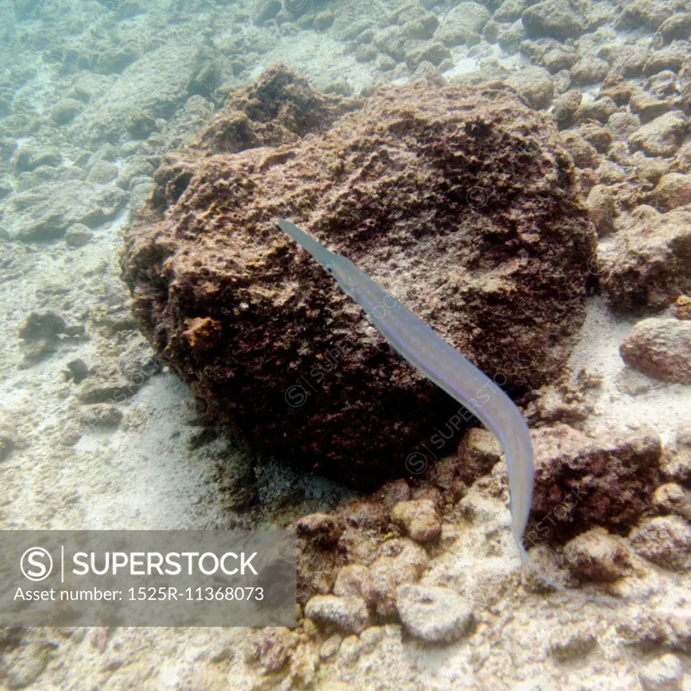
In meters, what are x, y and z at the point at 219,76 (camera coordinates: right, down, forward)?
(-5.55, -11.87, 16.34)

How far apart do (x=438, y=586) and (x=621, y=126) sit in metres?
7.64

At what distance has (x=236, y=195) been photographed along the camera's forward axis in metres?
3.49

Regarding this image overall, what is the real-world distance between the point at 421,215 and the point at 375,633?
3.58 meters

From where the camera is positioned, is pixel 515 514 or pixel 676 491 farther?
pixel 676 491

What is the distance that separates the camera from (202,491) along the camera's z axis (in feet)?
14.1

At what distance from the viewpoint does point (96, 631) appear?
3.68m

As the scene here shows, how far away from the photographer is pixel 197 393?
368cm

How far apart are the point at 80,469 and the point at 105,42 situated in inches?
1236

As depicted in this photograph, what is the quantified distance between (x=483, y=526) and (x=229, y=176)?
12.7 feet

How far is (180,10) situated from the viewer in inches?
1035

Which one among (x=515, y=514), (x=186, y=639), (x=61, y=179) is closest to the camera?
(x=515, y=514)

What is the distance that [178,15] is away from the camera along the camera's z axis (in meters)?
25.9

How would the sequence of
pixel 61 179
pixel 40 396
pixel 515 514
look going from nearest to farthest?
1. pixel 515 514
2. pixel 40 396
3. pixel 61 179

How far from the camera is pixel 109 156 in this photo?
15125 millimetres

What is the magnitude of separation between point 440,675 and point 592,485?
1.66 m

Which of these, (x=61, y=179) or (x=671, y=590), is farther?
(x=61, y=179)

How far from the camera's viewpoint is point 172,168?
205 inches

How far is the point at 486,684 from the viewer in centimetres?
238

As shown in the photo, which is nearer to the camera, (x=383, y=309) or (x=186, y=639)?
(x=383, y=309)

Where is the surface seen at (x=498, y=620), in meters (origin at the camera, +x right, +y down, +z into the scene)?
(1.07, 1.92, 2.58)

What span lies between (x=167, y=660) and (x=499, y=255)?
15.4ft

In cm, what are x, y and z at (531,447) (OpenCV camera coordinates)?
(92, 50, 184)
